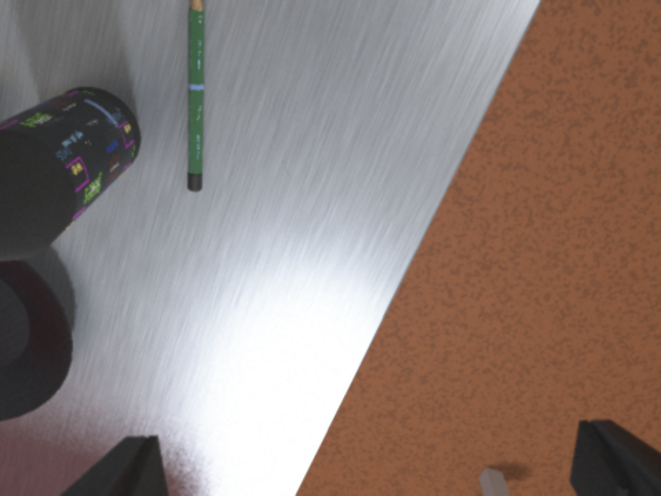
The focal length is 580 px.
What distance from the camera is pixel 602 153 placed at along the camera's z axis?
136.2cm

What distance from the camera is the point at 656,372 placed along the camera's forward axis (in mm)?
1639

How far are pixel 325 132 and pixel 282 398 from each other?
0.23 m

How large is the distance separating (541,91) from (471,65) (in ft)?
3.40

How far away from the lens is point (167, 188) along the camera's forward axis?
1.329 feet

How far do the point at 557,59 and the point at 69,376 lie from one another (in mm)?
1183

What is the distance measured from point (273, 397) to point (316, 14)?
0.975 feet

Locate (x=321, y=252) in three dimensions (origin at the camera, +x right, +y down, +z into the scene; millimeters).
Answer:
(-6, 3, 426)

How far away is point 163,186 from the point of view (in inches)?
15.93

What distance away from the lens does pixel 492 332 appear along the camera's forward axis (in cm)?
158.1

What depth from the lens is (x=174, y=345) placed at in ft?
1.51

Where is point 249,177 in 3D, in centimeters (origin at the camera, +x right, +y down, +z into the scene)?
(-5.5, -4.9, 40.1)

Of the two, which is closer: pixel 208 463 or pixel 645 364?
pixel 208 463

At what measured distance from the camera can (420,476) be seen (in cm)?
181.2

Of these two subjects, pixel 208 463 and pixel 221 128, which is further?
pixel 208 463

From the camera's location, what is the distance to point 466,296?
153.2cm
